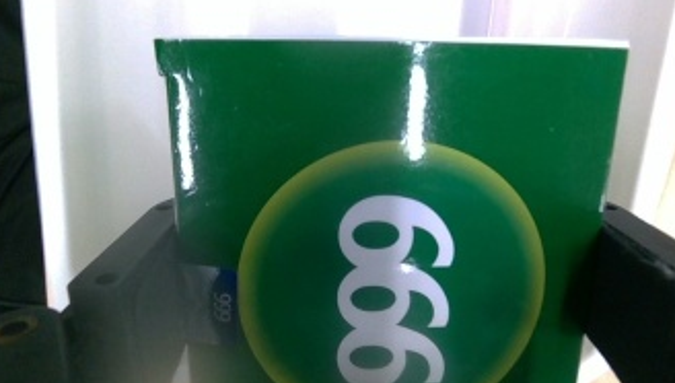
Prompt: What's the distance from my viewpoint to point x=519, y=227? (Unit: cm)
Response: Roughly 7.5 centimeters.

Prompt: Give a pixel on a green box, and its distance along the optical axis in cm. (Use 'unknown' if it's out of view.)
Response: x=389, y=252, 7.6 centimeters

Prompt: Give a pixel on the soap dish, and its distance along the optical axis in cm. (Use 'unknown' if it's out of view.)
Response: unknown

